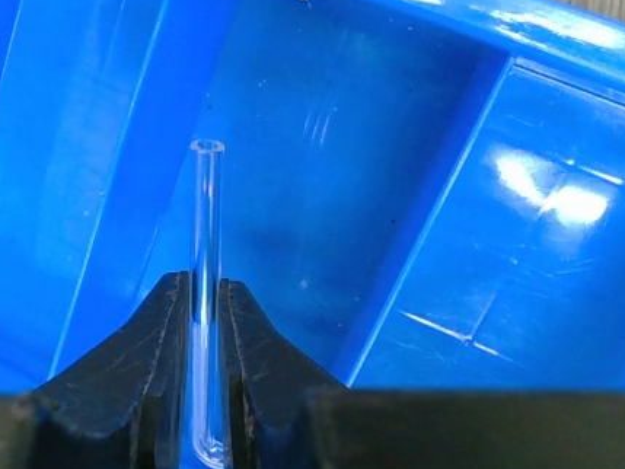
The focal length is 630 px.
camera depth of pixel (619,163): 8.0in.
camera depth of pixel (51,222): 9.6in.
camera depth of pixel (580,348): 8.7in.
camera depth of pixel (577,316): 8.6in.
